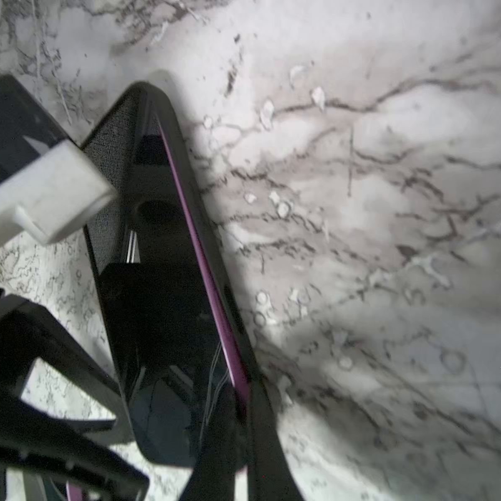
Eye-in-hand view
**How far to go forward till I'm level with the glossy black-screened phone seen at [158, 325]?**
roughly 3.2 centimeters

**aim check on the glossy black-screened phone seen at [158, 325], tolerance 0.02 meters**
no

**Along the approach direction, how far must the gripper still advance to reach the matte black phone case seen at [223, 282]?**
roughly 2.8 centimeters

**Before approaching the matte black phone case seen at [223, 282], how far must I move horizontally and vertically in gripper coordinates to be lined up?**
left: 0.7 centimeters, then up: 2.6 centimeters

